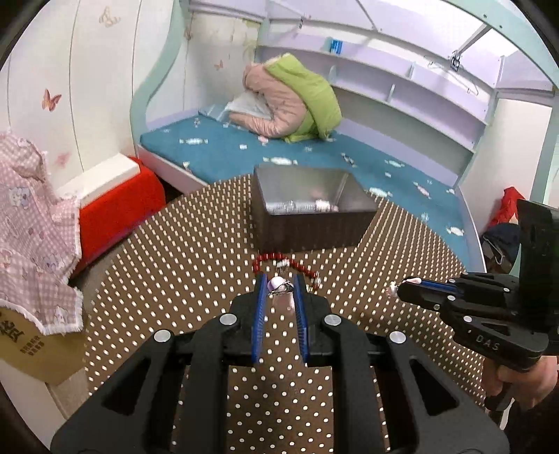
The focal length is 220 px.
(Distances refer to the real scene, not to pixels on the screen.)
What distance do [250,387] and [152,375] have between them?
13.5 cm

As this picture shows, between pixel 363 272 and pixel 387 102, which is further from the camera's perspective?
pixel 387 102

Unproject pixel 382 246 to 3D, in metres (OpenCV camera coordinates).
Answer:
(0.154, 0.033, 0.295)

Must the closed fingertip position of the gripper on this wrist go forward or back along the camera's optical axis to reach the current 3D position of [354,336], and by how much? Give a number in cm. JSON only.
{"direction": "back", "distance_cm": 6.3}

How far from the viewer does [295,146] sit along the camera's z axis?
1.196 m

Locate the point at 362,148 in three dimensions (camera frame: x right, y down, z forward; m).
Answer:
(0.593, -0.545, 1.394)

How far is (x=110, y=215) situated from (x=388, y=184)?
1.478m

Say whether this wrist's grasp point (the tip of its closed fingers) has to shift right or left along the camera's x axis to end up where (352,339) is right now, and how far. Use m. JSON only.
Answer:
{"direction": "right", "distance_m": 0.026}

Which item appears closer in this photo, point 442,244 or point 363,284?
point 363,284

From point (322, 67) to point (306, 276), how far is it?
1.670 m

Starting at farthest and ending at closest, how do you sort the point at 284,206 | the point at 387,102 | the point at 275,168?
the point at 387,102, the point at 284,206, the point at 275,168

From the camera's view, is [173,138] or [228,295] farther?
[173,138]

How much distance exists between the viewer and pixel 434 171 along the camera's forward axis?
1.290 metres

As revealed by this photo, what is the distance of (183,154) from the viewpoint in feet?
3.134

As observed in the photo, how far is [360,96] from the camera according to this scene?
1313 mm

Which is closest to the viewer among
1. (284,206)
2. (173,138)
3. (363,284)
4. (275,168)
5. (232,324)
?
(232,324)

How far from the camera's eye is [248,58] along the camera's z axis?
1424 mm

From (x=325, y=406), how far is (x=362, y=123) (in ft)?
5.594

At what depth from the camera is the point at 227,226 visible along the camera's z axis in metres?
0.280

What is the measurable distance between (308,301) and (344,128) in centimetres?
172.0

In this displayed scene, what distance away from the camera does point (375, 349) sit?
0.213 feet

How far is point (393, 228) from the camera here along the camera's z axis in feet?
1.089

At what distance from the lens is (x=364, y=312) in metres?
0.213

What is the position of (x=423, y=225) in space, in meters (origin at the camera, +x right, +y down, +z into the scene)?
(0.286, 0.000, 0.356)

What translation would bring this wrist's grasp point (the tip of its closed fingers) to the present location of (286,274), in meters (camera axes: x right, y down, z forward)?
(0.008, 0.021, 0.107)

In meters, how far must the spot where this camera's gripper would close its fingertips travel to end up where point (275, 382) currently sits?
0.104

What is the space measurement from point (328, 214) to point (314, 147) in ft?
3.683
